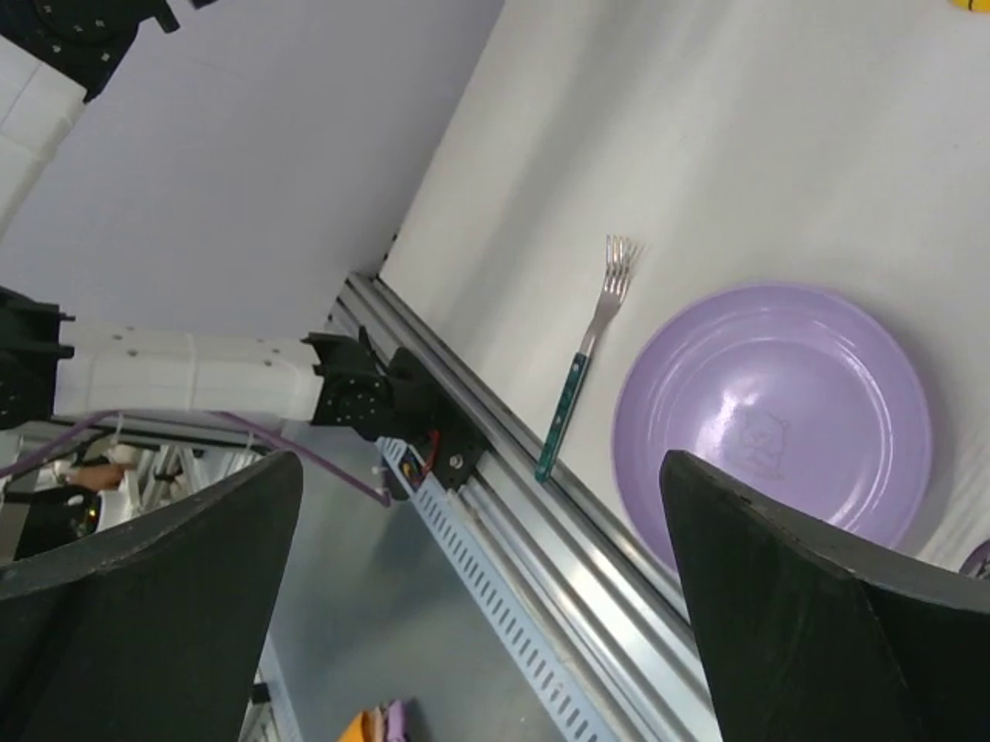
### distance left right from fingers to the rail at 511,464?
0.019 meters to the right

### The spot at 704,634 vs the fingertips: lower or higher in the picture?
lower

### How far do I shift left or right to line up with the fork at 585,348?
0.081 meters to the right

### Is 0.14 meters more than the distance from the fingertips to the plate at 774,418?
no

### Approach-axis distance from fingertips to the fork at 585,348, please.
about 0.266 meters

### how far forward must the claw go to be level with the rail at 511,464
about 0.214 meters

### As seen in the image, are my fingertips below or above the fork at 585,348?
below

